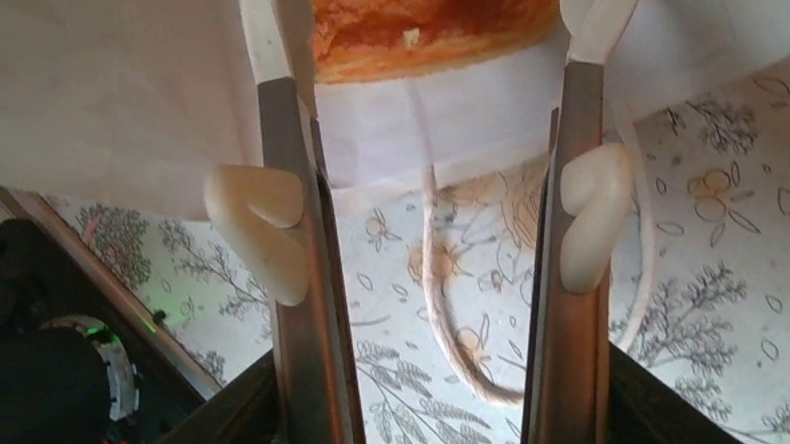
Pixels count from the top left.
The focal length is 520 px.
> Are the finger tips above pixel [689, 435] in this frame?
Yes.
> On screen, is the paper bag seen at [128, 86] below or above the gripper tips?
The paper bag seen at [128, 86] appears above the gripper tips in the image.
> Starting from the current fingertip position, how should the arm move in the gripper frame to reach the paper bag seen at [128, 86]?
Shift 0.137 m left, 0.009 m up and 0.156 m forward.
